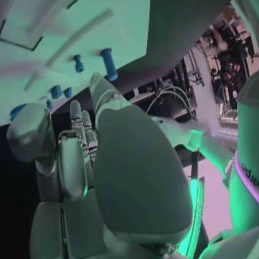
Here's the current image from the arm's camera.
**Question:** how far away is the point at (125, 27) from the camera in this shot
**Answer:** Around 0.115 meters.

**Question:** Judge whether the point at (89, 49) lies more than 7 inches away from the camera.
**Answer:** No.

